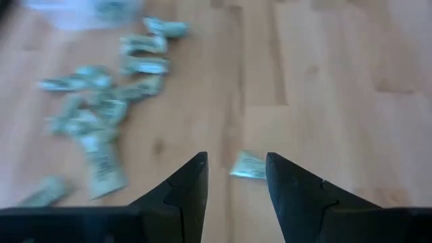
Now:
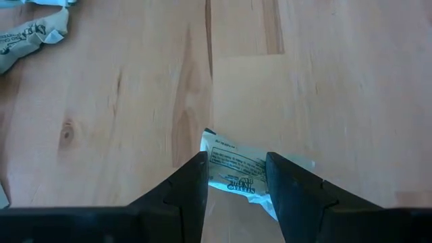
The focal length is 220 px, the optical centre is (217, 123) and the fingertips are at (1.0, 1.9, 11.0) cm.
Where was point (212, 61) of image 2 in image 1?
[244, 108]
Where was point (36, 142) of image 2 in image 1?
[140, 152]
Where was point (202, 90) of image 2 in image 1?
[237, 125]
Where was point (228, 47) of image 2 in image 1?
[254, 100]
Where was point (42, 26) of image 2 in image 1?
[147, 85]
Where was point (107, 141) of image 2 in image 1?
[181, 153]
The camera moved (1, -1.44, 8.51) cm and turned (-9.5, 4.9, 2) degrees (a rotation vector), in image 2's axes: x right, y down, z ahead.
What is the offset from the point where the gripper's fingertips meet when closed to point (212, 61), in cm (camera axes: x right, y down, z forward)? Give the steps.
In image 1: (244, 108)
Lens distortion: small
With the camera's turn undone = (244, 108) rotated by (9.5, -4.9, -2) degrees = (224, 70)
Disparity in x = 224 - 212 = 12 px
Pixels from centre = 224 - 217 = 7 px
Depth = (focal length * move right - pixels from centre * move ahead) / disparity = (220 * 1 - 7 * 8.51) / 12 = (220 - 59.57) / 12 = 160.43 / 12 = 13.4 cm
Right of the camera = (x - centre x) * depth / focal length = (212 - 217) * 13.4 / 220 = -0.3 cm
Down from the camera = (y - centre y) * depth / focal length = (61 - 123) * 13.4 / 220 = -3.8 cm
From the fingertips = (right, down, depth) - fingertips = (-0.3, -3.8, 13.4) - (1.0, 1.9, 11.0) = (-1.3, -5.7, 2.4) cm
If I closed now, would that point be between the fingertips? no
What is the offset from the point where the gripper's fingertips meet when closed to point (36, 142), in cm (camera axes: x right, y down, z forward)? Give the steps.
In image 1: (140, 152)
Lens distortion: small
With the camera's turn undone = (140, 152) rotated by (9.5, -4.9, -2) degrees = (119, 119)
Disparity in x = 119 - 36 = 83 px
Pixels from centre = 119 - 217 = -98 px
Depth = (focal length * move right - pixels from centre * move ahead) / disparity = (220 * 1 - (-98) * 8.51) / 83 = (220 - (-833.98)) / 83 = 1053.98 / 83 = 12.7 cm
Right of the camera ≈ -10.6 cm
Down from the camera ≈ 1.1 cm
From the fingertips = (right, down, depth) - fingertips = (-10.6, 1.1, 12.7) - (1.0, 1.9, 11.0) = (-11.6, -0.8, 1.7) cm
If I closed now, would that point be between the fingertips? no
